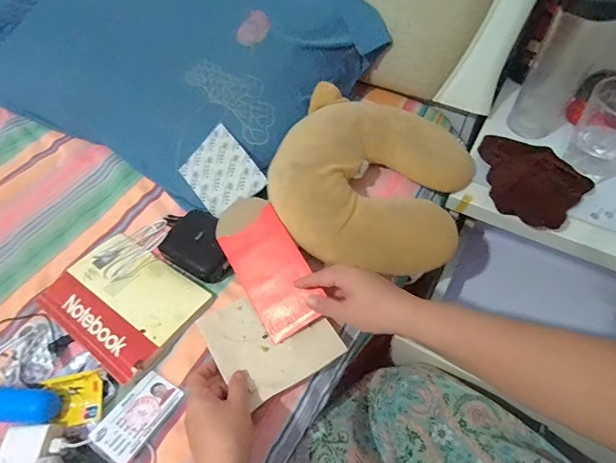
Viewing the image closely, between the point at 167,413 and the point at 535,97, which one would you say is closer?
the point at 167,413

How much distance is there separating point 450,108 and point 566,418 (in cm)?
51.0

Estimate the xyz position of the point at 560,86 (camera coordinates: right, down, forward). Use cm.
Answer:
(41.4, -23.8, 63.1)

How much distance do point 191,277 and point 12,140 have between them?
488mm

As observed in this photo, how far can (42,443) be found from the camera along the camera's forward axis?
40.1 centimetres

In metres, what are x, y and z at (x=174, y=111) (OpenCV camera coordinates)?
(-0.211, -0.189, 0.608)

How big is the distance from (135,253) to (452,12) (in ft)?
1.946

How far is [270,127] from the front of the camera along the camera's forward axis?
0.573 m

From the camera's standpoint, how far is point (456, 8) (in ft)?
1.911

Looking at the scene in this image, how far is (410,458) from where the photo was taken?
45.1 centimetres

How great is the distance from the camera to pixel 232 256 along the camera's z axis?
50.8 centimetres

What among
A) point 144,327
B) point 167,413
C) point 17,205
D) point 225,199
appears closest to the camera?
point 167,413

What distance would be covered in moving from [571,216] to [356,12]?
17.32 inches

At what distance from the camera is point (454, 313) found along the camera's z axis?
0.359 meters

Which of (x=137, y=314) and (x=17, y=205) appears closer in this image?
(x=137, y=314)

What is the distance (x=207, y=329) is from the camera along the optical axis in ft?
1.527

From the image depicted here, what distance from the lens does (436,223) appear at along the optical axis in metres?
0.523

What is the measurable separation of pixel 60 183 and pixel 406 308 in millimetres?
599

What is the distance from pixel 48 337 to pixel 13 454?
0.134 meters

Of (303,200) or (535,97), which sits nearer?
(303,200)

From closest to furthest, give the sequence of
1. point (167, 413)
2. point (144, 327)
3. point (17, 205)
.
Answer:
point (167, 413)
point (144, 327)
point (17, 205)

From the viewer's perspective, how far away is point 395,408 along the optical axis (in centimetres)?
48.7

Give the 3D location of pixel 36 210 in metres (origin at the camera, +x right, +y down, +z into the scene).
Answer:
(-0.437, -0.034, 0.619)
